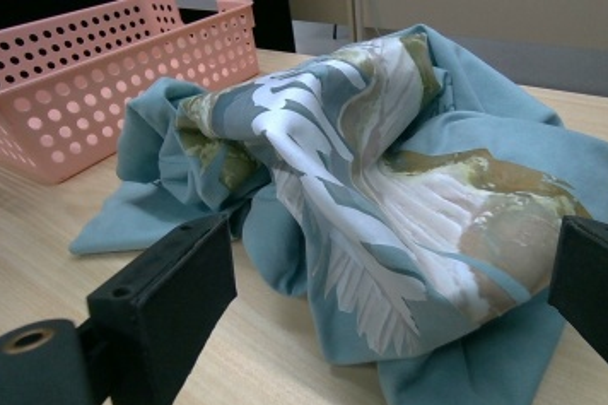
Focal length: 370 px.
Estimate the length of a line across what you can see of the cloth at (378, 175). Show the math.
Physical span: about 16.5 cm
Endpoints: (304, 294), (460, 47)
Apparent span = sqrt((460 - 304)^2 + (294 - 47)^2) = 292 px
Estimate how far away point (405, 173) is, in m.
0.18
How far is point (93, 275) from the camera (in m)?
0.24
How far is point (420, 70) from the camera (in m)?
0.19
